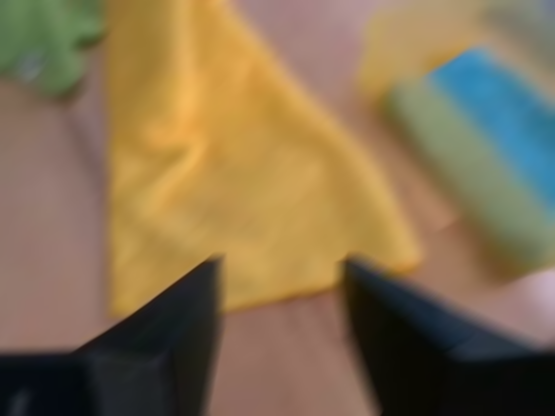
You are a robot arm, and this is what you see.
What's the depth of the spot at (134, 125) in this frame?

about 0.299 metres

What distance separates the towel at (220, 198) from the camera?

about 0.284 metres

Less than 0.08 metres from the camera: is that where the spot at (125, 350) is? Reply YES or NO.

YES

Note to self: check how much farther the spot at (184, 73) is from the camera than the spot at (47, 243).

about 0.078 metres

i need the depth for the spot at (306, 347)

about 0.243 metres

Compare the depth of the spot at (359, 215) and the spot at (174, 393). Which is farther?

the spot at (359, 215)

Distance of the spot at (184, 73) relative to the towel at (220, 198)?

about 0.121 metres

